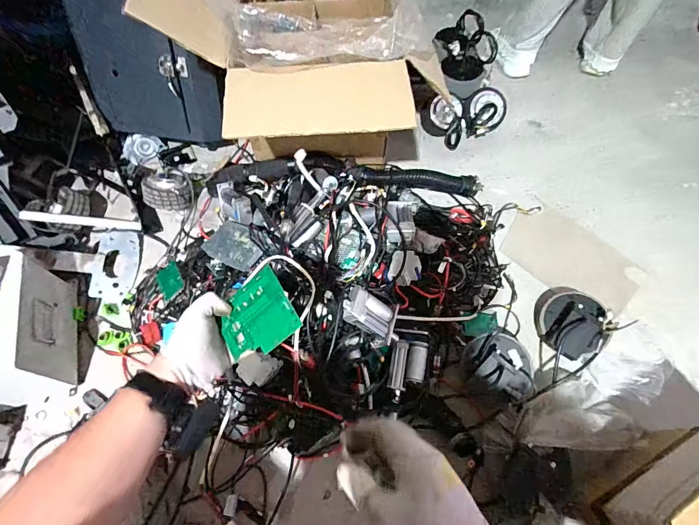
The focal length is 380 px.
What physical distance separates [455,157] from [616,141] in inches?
18.81

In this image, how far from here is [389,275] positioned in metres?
0.85

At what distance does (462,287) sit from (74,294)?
0.95m

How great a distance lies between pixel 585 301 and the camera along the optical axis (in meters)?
0.82

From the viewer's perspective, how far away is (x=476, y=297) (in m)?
0.89

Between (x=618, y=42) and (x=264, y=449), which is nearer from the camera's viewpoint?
(x=264, y=449)

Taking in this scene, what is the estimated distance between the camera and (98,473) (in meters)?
0.34

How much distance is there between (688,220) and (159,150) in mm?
1459

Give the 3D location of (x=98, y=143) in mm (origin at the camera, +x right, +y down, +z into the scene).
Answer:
(-725, -343, 1086)

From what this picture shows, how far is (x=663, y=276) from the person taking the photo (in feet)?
2.98

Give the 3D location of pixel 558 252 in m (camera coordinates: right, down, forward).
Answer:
(0.555, -0.027, 0.998)

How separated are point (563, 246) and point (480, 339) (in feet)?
1.29

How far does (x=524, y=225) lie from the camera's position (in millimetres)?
1029

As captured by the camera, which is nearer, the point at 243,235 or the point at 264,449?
the point at 264,449

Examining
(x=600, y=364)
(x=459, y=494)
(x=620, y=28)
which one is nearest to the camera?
(x=459, y=494)

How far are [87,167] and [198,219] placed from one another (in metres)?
0.36

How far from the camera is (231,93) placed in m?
0.74

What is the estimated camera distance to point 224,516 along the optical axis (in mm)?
714

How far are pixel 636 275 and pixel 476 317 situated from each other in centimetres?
43.4

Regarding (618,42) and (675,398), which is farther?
(618,42)

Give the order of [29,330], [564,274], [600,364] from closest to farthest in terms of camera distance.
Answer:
[29,330], [600,364], [564,274]

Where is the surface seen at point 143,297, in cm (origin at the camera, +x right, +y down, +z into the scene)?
(-50.9, 8.6, 92.6)

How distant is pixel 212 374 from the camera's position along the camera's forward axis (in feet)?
1.55
